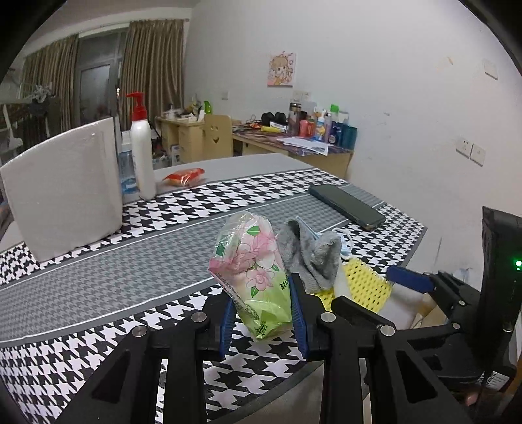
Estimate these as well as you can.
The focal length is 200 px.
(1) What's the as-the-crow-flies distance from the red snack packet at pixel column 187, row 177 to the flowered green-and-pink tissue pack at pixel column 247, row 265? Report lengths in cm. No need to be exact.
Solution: ~33 cm
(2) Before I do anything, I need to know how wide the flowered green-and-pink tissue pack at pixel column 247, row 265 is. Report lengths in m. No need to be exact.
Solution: That'd be about 0.03 m.
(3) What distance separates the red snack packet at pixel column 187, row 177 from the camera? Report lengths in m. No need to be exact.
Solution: It's roughly 0.38 m from the lens.
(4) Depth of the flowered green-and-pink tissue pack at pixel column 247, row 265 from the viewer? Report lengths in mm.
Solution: The flowered green-and-pink tissue pack at pixel column 247, row 265 sits about 102 mm away.
